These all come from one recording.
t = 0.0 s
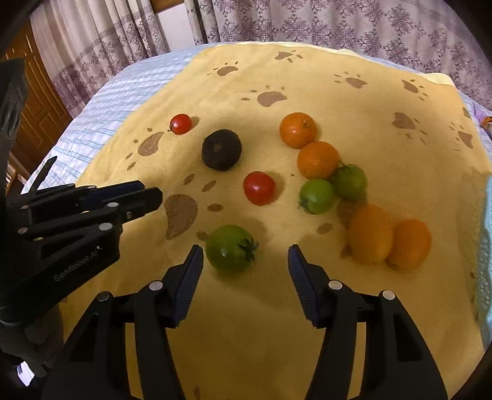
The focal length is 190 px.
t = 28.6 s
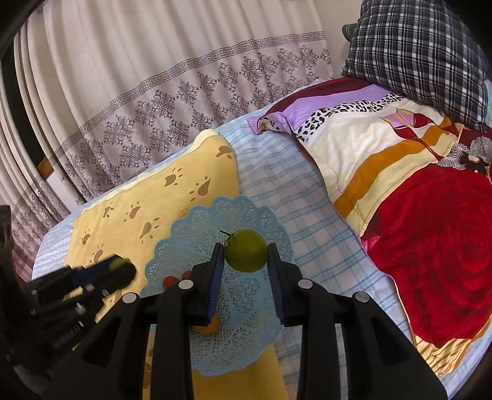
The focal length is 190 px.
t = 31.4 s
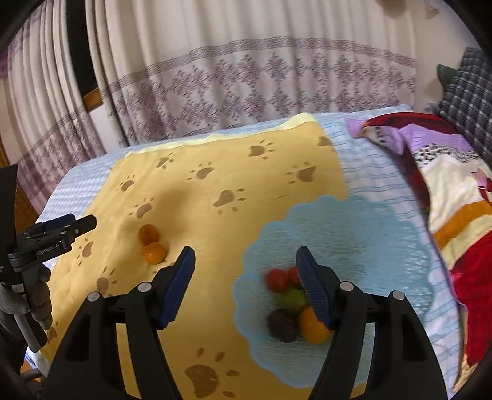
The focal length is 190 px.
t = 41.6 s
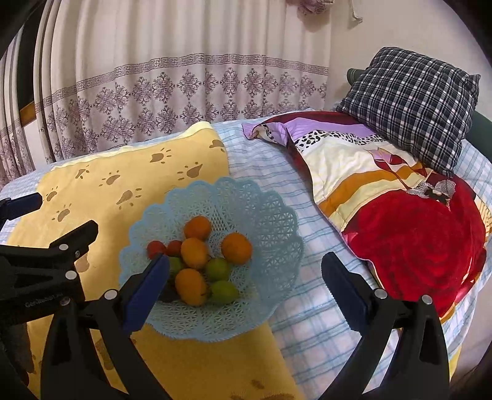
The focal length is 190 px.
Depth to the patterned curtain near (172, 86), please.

Depth: 27.4in.

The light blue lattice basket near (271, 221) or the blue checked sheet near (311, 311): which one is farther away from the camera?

The light blue lattice basket is the more distant one.

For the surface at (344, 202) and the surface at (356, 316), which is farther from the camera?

the surface at (344, 202)

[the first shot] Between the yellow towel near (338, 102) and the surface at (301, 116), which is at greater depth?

The yellow towel near (338, 102) lies farther out.

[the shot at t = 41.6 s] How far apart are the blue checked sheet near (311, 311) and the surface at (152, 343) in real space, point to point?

roughly 7.0in

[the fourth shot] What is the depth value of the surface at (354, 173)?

The camera is 10.8in from the surface at (354, 173).

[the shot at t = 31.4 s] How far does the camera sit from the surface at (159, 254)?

Roughly 10.6in from the viewpoint.

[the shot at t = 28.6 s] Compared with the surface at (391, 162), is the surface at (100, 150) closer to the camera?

no

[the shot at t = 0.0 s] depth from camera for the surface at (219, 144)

It's about 6.6in away.

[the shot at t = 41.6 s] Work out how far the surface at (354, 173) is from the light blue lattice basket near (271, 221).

Just about 6.7in.

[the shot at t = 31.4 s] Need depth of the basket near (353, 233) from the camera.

It's about 8.2in away.

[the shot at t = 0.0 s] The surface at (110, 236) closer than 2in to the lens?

no

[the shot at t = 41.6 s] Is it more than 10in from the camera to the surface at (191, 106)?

yes

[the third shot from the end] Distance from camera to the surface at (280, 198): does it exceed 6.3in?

yes

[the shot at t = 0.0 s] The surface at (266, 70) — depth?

Around 10.8in.

